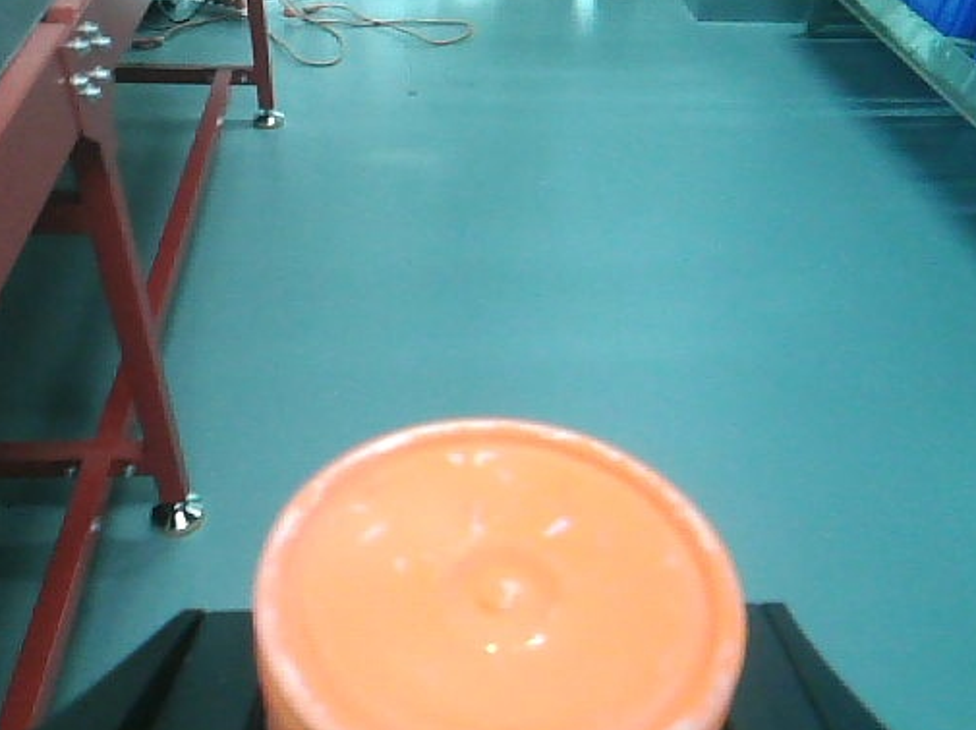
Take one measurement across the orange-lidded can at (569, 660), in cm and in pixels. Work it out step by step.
Physical size ≈ 4.8 cm
Endpoints: (256, 660), (745, 660)
Apparent size = 745 - 256 = 489 px
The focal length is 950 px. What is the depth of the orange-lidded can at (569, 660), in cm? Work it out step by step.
Depth = focal length · physical size / apparent size = 950 · 4.8 / 489 = 9.3 cm
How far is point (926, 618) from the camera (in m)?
1.402
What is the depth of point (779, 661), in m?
0.108
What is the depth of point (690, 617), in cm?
9.8
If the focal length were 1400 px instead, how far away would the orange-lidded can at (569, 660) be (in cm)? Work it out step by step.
Depth = focal length · physical size / apparent size = 1400 · 4.8 / 489 = 13.7 cm
